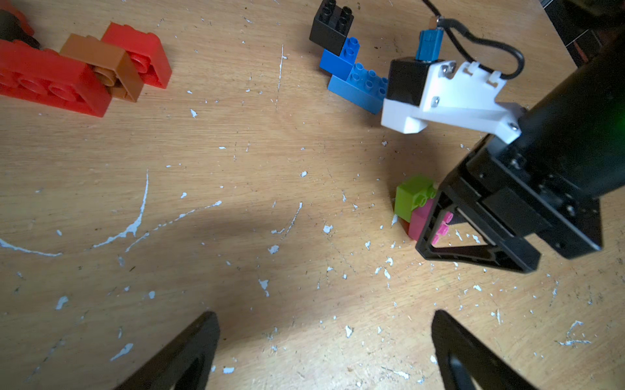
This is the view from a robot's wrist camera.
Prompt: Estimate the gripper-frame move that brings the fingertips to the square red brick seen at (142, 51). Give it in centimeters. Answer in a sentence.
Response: It needs 13.1 cm left, 10.6 cm up and 12.8 cm forward.

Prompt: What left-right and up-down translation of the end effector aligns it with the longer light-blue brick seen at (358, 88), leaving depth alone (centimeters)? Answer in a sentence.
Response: Translate 4.2 cm right and 8.0 cm up.

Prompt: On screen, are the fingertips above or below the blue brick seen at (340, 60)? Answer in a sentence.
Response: In the image, the fingertips are below the blue brick seen at (340, 60).

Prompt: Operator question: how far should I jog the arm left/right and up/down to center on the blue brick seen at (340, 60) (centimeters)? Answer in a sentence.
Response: Move 2.0 cm right and 10.3 cm up to align with the blue brick seen at (340, 60).

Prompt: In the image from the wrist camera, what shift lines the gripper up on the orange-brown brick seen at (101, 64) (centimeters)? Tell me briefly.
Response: Just 15.0 cm left and 9.7 cm up.

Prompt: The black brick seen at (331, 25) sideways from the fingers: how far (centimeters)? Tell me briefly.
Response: Close to 1.0 cm right.

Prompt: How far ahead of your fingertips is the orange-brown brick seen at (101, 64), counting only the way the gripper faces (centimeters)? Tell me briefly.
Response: Something like 11.1 cm.

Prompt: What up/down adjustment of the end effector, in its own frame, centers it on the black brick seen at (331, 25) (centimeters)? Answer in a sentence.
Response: For the arm to point straight at the black brick seen at (331, 25), its up/down shift in the gripper frame is 12.8 cm up.

